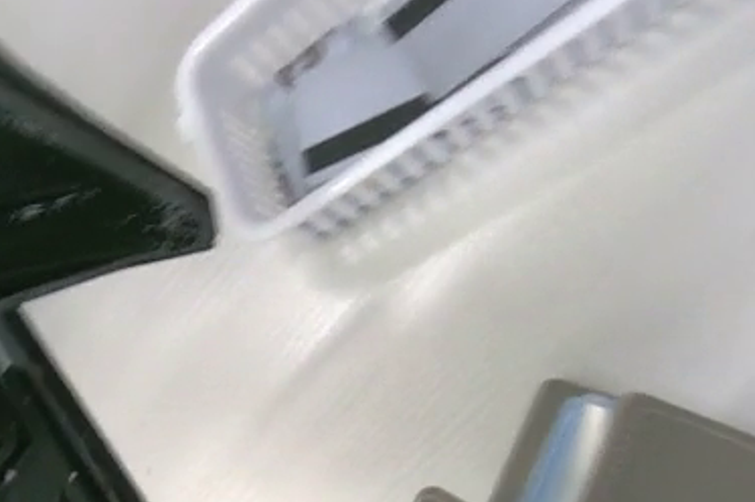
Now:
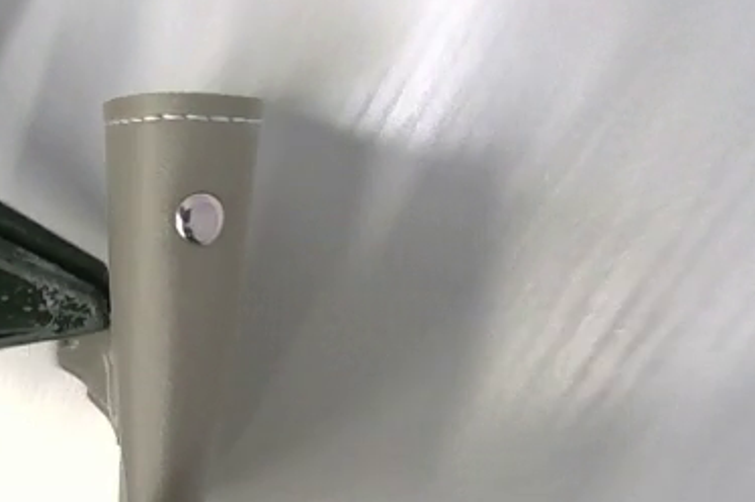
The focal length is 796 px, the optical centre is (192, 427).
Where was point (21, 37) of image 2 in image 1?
[404, 277]
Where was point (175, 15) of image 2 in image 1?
[562, 318]
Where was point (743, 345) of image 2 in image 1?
out of view
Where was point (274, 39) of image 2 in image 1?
[648, 366]
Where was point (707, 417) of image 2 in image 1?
out of view
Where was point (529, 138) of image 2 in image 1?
out of view
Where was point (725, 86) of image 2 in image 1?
out of view
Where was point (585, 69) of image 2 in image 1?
out of view
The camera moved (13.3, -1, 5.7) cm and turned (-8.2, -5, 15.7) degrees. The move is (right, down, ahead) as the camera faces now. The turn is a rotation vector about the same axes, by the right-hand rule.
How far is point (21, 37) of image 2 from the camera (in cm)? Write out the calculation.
Match in image 1: (404, 277)
Lens distortion: small
Without the rotation = (404, 277) rotated by (8.2, 5, -15.7) degrees = (422, 84)
Parallax in x = 422 − 21 = 401 px
Pixels from centre = 422 − 192 = 230 px
Depth = (focal length × move right − pixels from centre × move ahead) ÷ parallax = (796 × 13.3 − 230 × 5.7) ÷ 401 = (10586.8 − 1311) ÷ 401 = 9275.8 ÷ 401 = 23.1 cm
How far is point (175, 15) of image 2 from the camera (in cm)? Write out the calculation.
Match in image 1: (562, 318)
Lens distortion: small
Without the rotation = (562, 318) rotated by (8.2, 5, -15.7) degrees = (603, 76)
Parallax in x = 603 − 175 = 428 px
Pixels from centre = 603 − 192 = 411 px
Depth = (focal length × move right − pixels from centre × move ahead) ÷ parallax = (796 × 13.3 − 411 × 5.7) ÷ 428 = (10586.8 − 2342.7) ÷ 428 = 8244.1 ÷ 428 = 19.3 cm
